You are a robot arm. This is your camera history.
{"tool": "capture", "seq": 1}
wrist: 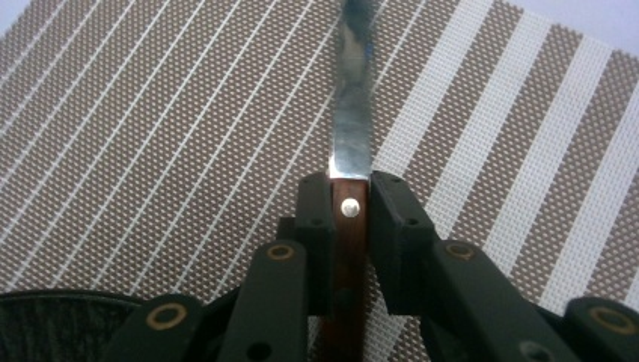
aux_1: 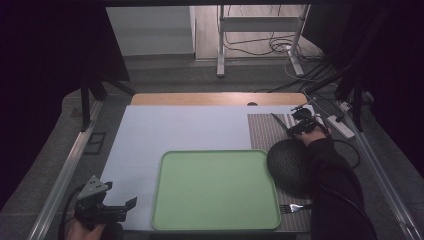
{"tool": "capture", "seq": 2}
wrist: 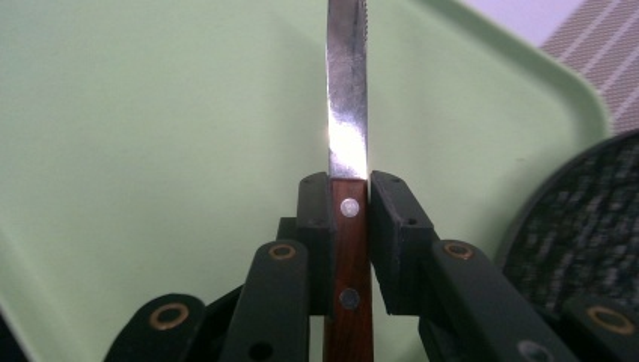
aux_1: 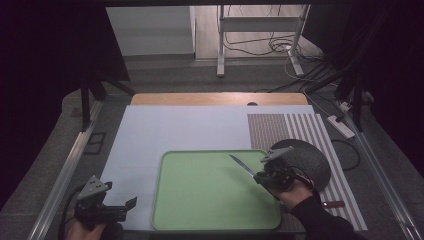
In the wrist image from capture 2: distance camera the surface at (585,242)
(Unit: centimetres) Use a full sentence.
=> The distance from the camera to the surface at (585,242) is 13.2 centimetres.
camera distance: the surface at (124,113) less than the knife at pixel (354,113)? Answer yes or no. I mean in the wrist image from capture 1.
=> no
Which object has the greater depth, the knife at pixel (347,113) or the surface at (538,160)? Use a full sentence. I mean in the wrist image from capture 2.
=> Of the knife at pixel (347,113) and the surface at (538,160), the more remote from the camera is the surface at (538,160).
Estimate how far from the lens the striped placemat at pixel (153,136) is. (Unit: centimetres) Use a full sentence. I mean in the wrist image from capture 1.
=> Measured from the camera, the striped placemat at pixel (153,136) is 11.9 centimetres away.
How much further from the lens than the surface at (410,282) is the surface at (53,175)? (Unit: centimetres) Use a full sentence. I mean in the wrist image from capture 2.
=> The distance from the camera to the surface at (53,175) exceeds that to the surface at (410,282) by 10.1 centimetres.
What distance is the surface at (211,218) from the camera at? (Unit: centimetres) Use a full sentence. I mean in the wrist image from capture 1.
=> The surface at (211,218) sits 11.3 centimetres from the camera.
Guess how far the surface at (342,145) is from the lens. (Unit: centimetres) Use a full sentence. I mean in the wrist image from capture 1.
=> The depth at the surface at (342,145) is 9.2 centimetres.
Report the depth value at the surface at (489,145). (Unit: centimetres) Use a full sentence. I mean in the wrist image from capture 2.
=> The surface at (489,145) sits 16.2 centimetres from the camera.
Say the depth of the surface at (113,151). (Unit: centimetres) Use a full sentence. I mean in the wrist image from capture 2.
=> Looking through the camera, the surface at (113,151) is about 17.8 centimetres away.
